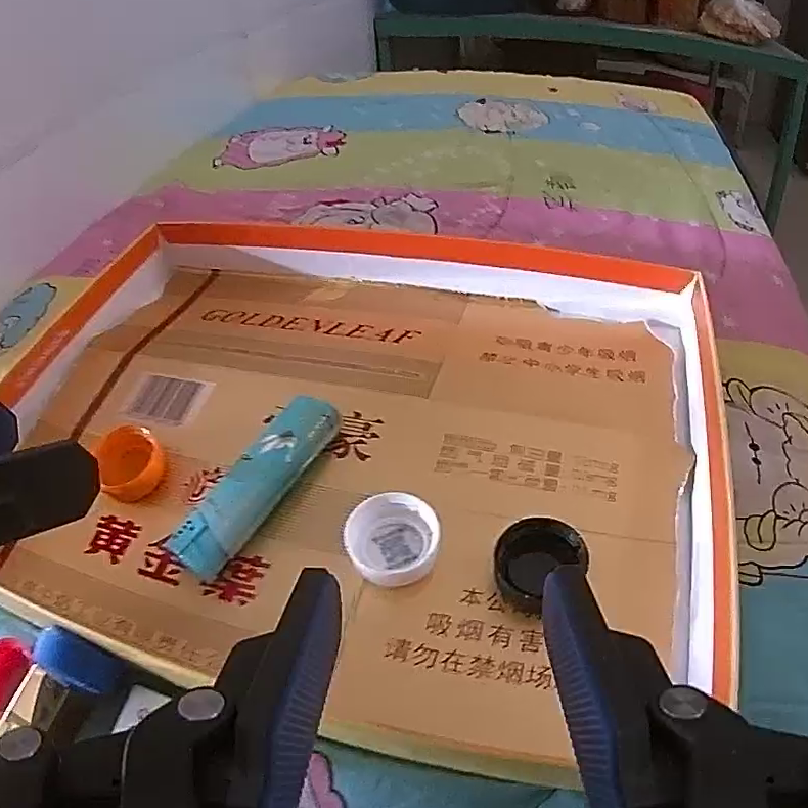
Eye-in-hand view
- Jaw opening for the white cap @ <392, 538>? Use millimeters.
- 32 mm
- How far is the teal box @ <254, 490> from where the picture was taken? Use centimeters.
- 21.2 cm
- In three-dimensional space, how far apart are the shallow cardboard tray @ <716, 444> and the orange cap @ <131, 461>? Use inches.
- 8.8 in
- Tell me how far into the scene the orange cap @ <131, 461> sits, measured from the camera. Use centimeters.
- 23.1 cm
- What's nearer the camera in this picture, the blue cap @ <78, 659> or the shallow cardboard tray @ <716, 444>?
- the blue cap
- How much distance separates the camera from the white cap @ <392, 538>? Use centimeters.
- 20.8 cm
